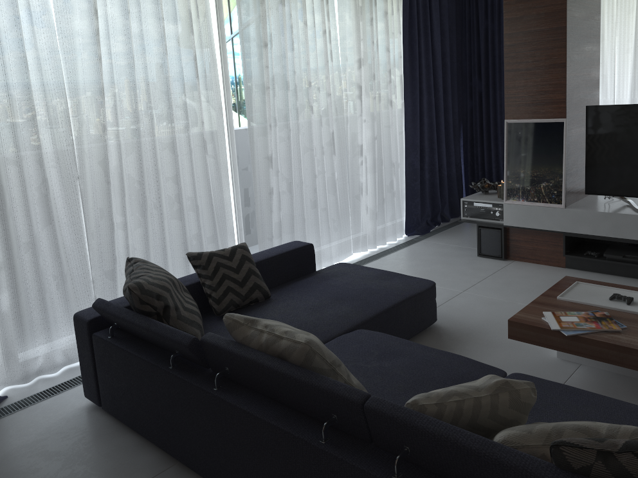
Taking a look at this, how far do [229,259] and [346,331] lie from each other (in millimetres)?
835

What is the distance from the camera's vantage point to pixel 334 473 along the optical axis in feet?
5.89

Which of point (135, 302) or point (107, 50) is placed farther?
point (107, 50)

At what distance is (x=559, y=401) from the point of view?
2.20m

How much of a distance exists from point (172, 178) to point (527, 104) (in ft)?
9.28

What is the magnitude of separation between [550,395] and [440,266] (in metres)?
2.64

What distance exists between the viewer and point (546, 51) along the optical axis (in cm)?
428

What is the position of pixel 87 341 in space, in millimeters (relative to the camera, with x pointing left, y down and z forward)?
(1147, 506, 2878)

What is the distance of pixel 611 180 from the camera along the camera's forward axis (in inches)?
171

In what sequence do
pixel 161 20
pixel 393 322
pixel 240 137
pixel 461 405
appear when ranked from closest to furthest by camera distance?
pixel 461 405 < pixel 393 322 < pixel 161 20 < pixel 240 137

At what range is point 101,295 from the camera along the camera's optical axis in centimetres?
358

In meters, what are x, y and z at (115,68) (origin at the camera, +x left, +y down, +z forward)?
(1.27, -1.06, 3.47)

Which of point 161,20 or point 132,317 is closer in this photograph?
point 132,317

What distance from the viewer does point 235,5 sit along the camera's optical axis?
13.8ft

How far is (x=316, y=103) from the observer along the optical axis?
468cm

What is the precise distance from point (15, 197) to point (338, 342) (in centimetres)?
194

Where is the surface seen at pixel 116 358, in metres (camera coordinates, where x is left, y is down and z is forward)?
(0.94, 0.55, 2.69)

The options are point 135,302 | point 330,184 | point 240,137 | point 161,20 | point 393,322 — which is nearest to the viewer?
point 135,302

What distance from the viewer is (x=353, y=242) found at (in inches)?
207

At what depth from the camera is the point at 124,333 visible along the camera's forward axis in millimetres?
2789

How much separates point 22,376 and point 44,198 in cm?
101

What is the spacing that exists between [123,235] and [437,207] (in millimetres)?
3630

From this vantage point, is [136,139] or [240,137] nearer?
[136,139]
